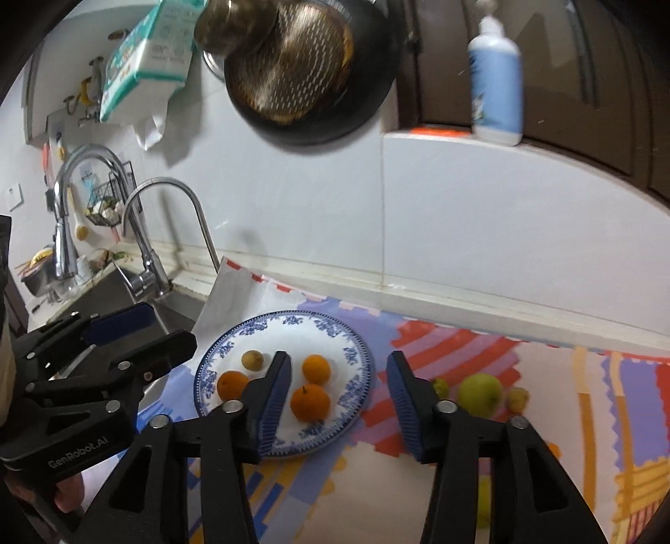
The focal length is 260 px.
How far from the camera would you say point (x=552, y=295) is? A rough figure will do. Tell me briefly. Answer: The estimated depth of point (x=552, y=295) from the camera is 25 centimetres.
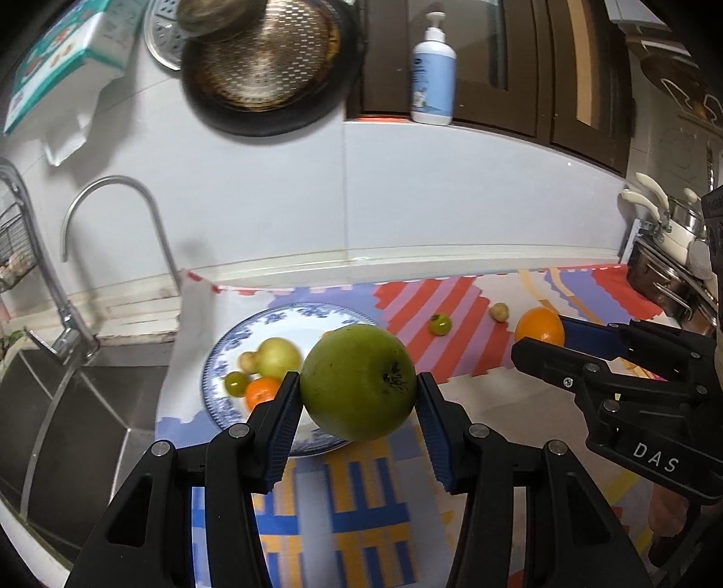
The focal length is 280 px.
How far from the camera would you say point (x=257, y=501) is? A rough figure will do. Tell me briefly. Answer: The estimated depth of point (x=257, y=501) from the camera is 18 centimetres.
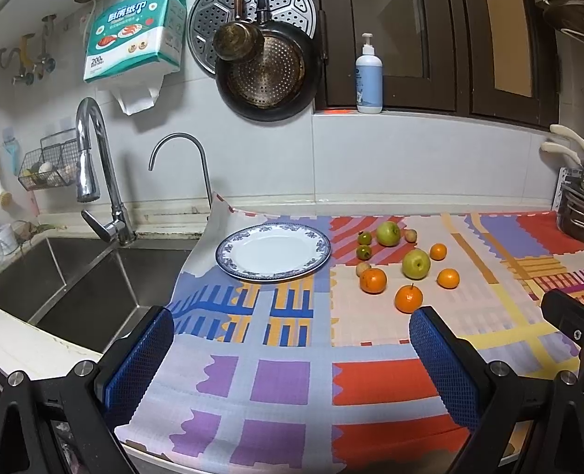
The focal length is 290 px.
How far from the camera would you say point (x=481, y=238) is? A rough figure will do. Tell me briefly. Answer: The estimated depth of point (x=481, y=238) from the camera is 55 centimetres.
